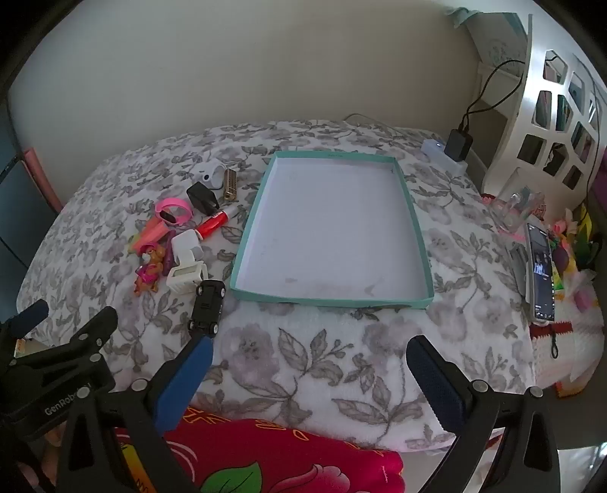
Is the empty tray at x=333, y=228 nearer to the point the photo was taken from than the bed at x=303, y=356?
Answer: no
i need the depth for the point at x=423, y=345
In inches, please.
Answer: I'd estimate 3.6in.
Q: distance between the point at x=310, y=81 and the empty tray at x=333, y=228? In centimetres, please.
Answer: ~48.5cm
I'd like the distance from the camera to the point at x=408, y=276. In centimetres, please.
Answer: Its depth is about 27.8cm.
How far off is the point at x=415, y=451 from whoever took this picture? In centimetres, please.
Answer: 16.2cm or so.
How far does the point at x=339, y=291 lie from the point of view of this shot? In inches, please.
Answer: The camera is 10.8in from the point at x=339, y=291.
